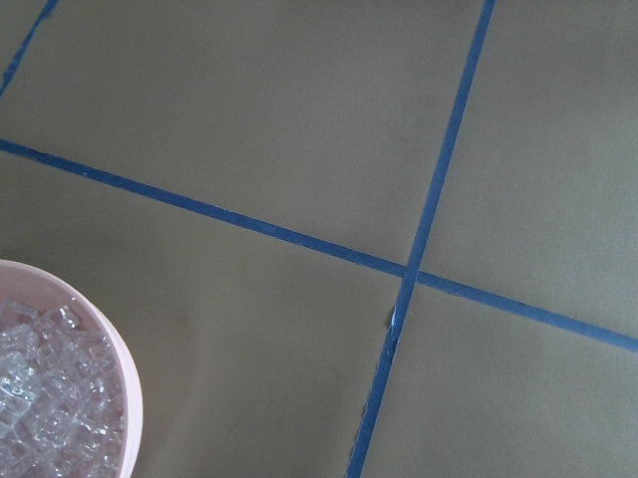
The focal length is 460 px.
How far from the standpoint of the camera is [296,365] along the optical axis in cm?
35.3

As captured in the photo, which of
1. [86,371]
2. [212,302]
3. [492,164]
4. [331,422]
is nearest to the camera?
[86,371]

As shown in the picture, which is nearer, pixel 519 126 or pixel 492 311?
pixel 492 311

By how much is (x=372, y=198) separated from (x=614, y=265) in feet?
0.66

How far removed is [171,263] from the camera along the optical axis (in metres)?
0.38

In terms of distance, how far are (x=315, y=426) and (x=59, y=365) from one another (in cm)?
18.3

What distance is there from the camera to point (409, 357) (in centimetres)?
35.4

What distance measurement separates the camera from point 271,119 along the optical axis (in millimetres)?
409

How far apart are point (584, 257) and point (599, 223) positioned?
0.109ft

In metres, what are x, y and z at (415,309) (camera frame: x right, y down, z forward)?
(0.075, 0.057, 0.363)

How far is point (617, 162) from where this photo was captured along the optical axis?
395 mm

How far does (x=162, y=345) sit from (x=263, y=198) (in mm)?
142

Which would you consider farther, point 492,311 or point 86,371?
point 492,311

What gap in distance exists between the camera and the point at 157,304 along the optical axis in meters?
0.37

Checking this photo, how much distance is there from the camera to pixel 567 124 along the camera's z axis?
0.40 m

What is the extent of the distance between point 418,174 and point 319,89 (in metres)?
0.12

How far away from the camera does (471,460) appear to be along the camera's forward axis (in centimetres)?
33.4

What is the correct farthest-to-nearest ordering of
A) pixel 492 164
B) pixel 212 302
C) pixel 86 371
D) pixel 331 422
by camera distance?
pixel 492 164
pixel 212 302
pixel 331 422
pixel 86 371

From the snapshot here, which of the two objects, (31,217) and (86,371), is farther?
(31,217)

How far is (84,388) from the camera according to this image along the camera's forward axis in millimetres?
306

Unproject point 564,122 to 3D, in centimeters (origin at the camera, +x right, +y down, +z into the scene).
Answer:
(21.5, -10.1, 40.5)

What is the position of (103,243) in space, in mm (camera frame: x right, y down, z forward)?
(-179, 5, 380)

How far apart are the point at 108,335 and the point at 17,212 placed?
0.647ft
